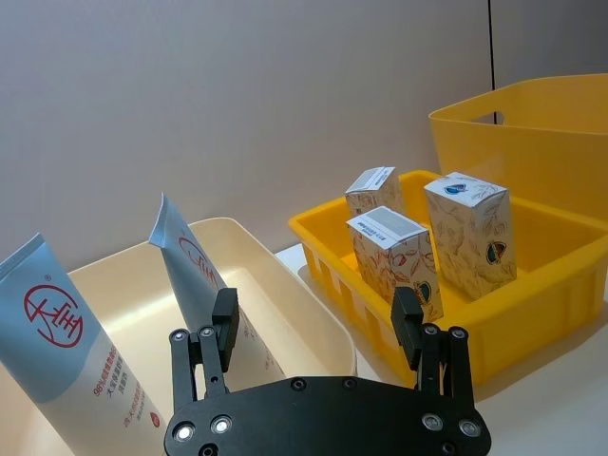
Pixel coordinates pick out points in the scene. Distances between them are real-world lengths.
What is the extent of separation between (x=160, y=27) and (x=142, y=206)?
195mm

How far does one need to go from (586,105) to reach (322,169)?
14.02 inches

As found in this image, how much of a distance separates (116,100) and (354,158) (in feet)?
0.982

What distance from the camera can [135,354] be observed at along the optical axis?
385mm

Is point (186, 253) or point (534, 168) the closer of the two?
point (186, 253)

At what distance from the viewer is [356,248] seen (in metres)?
0.305

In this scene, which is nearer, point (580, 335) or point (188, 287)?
point (188, 287)

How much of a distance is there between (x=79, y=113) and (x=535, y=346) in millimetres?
461

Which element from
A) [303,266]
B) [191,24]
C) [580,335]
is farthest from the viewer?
[303,266]

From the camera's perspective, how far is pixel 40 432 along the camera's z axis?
31.6 centimetres

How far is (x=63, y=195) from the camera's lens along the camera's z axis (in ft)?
1.321

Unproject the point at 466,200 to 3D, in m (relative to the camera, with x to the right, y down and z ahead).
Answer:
(0.122, -0.022, 0.278)

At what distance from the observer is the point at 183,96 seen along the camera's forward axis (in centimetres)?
41.4

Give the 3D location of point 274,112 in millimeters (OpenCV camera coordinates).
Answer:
(-35, -144, 457)

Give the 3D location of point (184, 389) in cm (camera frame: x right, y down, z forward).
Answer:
(-4.4, 5.9, 13.7)

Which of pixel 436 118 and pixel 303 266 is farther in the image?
pixel 436 118

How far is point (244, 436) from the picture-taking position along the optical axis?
103 millimetres

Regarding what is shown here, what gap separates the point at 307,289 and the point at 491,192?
154 millimetres

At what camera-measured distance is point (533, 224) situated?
0.313 metres

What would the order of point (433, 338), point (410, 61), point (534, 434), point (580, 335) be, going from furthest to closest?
point (410, 61) > point (580, 335) > point (534, 434) > point (433, 338)

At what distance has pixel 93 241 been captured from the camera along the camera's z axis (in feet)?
1.409

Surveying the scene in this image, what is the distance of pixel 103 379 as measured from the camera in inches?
8.22

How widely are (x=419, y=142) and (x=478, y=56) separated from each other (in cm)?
15.0
